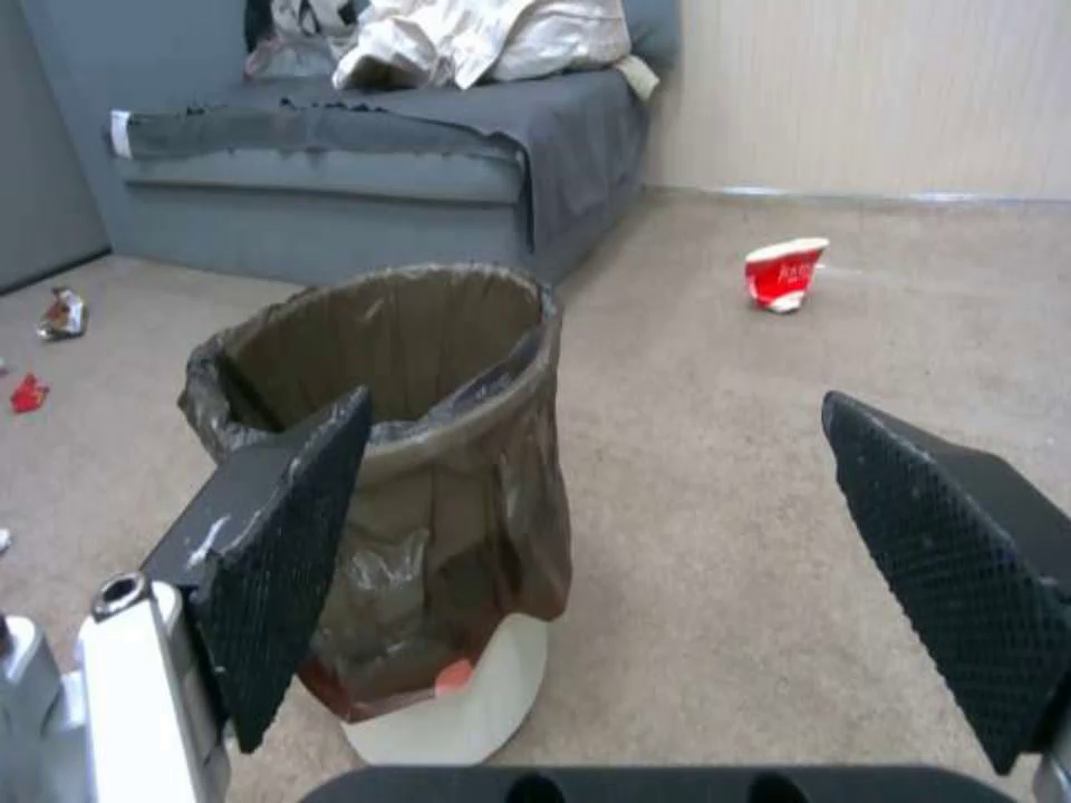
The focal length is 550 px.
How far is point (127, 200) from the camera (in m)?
1.463
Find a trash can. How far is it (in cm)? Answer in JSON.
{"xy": [455, 539], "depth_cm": 32.8}
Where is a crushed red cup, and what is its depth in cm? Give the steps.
Pixel: (779, 271)
Edges: (745, 275), (812, 275)
Size in pixels = 812 - 745 = 67 px
True size ≈ 11.9 cm
Depth = focal length × true size / size in pixels = 550 × 11.9 / 67 = 97.7 cm
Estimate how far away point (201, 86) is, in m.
1.573
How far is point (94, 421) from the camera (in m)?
0.899
